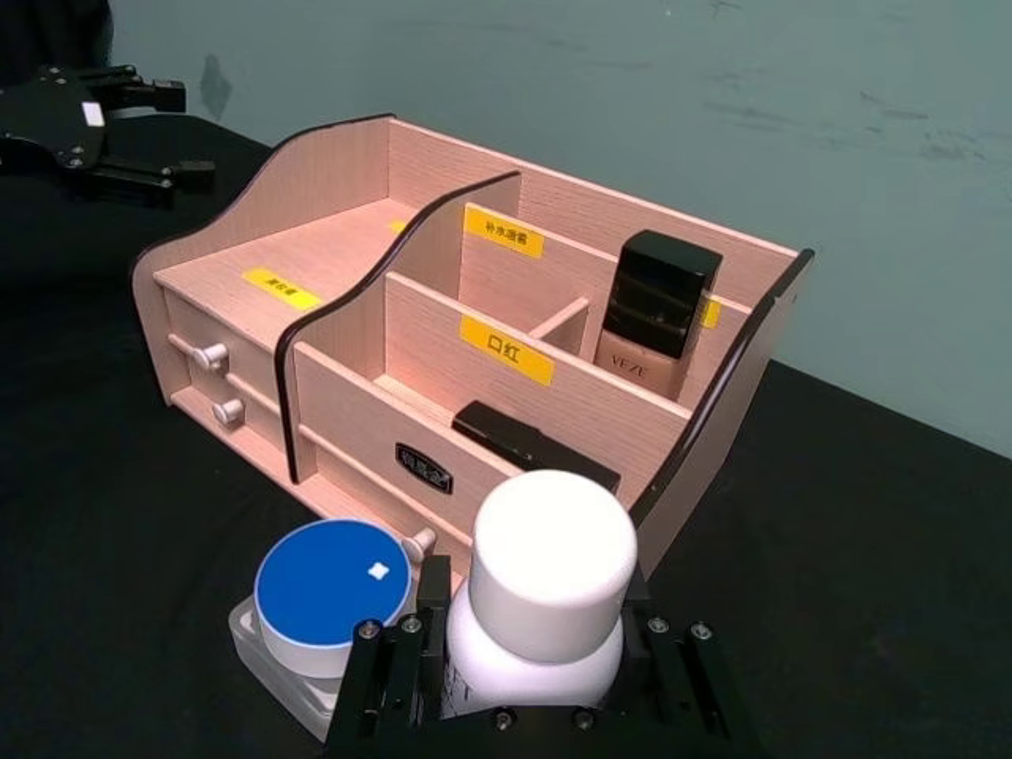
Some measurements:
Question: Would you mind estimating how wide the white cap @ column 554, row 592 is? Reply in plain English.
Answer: 3.0 centimeters, roughly.

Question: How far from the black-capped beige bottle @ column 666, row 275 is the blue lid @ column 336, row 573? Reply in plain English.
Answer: Approximately 16.9 centimeters.

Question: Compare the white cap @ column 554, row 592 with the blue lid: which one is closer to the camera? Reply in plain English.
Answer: It looks like the white cap is nearer.

